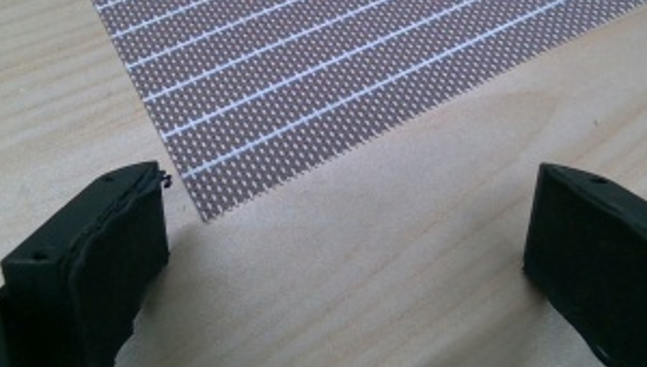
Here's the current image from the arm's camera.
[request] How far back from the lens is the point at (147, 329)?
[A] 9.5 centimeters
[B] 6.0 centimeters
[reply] A
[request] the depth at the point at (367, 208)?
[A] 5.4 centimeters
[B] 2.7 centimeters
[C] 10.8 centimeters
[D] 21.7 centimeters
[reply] C
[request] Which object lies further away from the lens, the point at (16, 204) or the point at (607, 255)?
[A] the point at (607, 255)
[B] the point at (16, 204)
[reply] B
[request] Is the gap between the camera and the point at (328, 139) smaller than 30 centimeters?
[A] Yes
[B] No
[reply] A
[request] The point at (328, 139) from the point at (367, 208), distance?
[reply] 2.0 centimeters.
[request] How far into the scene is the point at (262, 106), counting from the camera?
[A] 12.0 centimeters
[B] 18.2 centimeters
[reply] A
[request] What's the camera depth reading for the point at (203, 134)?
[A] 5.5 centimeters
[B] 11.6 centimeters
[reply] B
